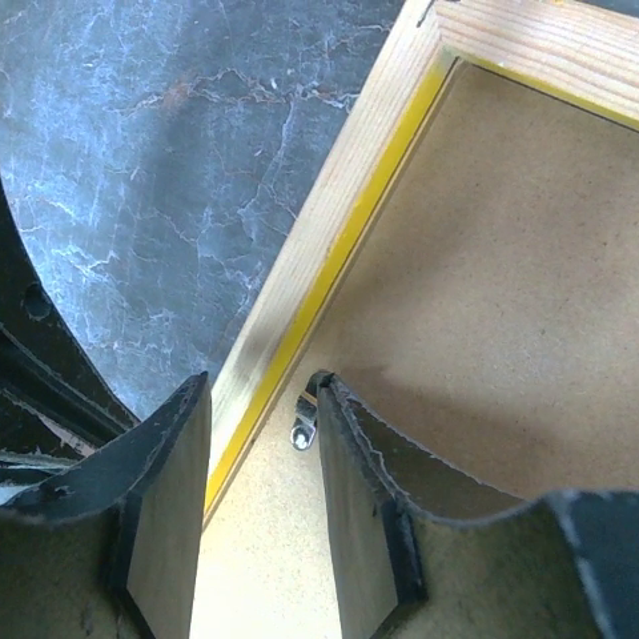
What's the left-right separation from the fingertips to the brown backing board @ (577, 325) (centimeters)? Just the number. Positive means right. 6.5
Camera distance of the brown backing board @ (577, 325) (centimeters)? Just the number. 11.8
